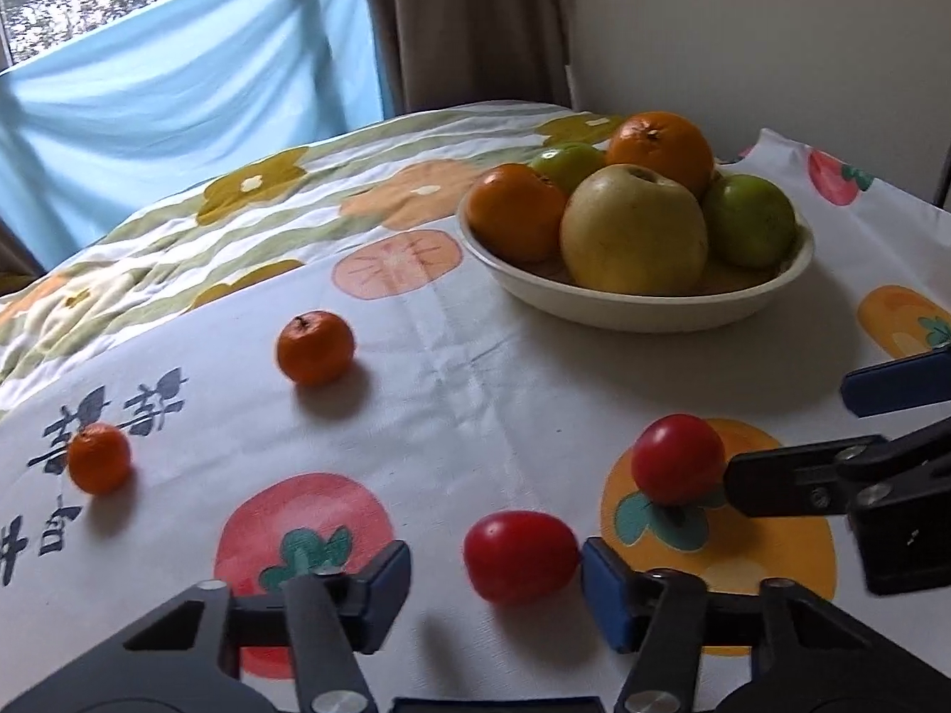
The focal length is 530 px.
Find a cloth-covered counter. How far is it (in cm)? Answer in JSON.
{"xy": [477, 394], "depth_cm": 23.1}
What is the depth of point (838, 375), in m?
0.216
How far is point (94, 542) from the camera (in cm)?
19.6
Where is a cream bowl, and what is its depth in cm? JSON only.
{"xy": [647, 305], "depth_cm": 20.7}
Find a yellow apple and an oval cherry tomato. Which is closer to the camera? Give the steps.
Yellow apple: pixel (633, 230), depth ≈ 21.6 cm
Oval cherry tomato: pixel (521, 556), depth ≈ 14.8 cm
Depths: 14.8 < 21.6
Closer to the camera: oval cherry tomato
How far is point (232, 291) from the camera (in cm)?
68.3
